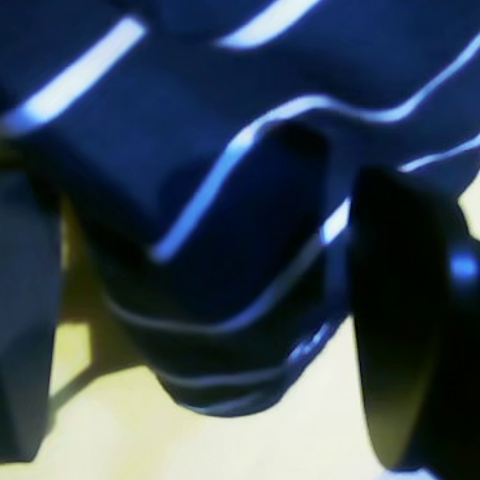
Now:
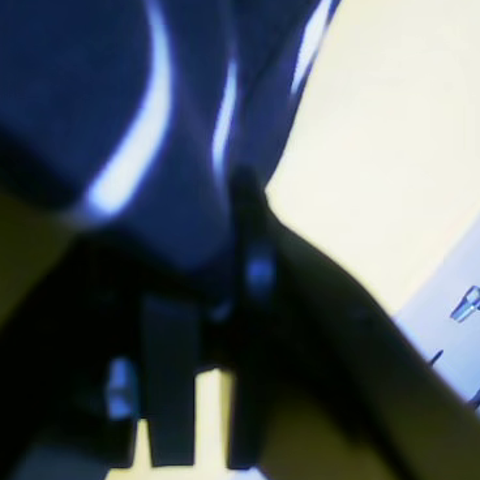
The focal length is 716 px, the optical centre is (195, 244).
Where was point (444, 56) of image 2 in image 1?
hidden
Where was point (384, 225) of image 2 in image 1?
hidden
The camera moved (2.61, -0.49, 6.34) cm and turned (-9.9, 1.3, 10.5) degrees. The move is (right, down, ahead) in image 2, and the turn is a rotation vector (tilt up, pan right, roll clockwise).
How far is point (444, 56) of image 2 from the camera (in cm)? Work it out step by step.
Match in image 1: hidden, so can't triangulate
Depth by eye ~ 16.8 cm
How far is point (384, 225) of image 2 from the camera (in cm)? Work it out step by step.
Match in image 1: hidden, so can't triangulate
Depth by eye ~ 20.7 cm
